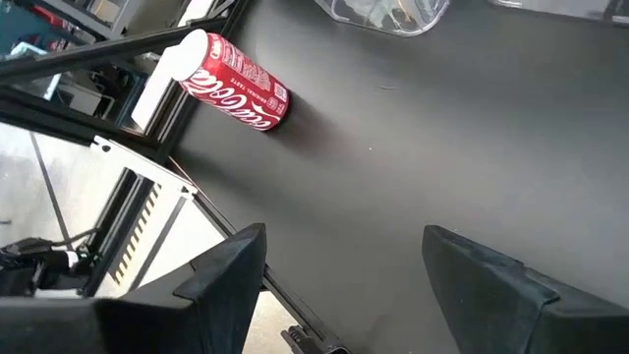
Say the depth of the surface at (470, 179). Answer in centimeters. 25.9
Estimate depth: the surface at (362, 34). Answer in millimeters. 359
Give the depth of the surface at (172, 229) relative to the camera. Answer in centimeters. 47.2
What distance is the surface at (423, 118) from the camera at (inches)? 11.6
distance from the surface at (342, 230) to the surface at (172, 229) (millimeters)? 288
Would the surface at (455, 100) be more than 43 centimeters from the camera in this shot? no
